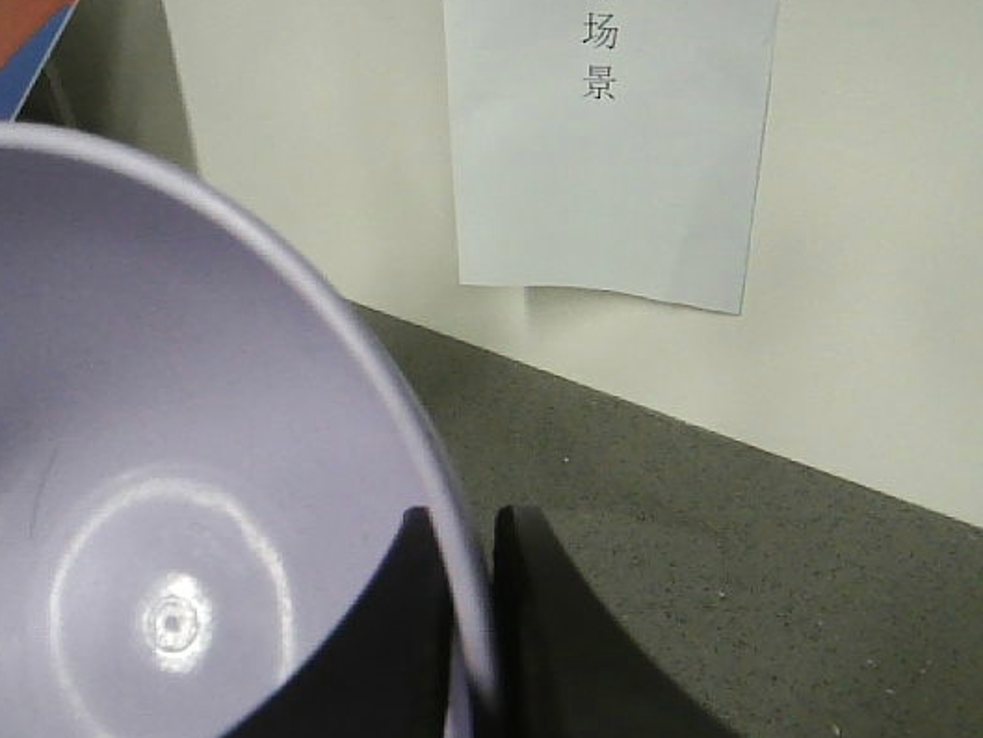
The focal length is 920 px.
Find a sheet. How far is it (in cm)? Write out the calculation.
Position in the image: (610, 105)
Opposite edges: (450, 120), (764, 120)
Span in pixels = 764 - 450 = 314 px
Actual span ≈ 21.1 cm
Depth = focal length · actual span / span in pixels = 920 · 21.1 / 314 = 61.8 cm
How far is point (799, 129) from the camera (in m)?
0.541
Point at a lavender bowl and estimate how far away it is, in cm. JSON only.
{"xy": [110, 543], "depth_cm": 16.1}
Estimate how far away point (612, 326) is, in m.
0.710
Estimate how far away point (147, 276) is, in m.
0.139
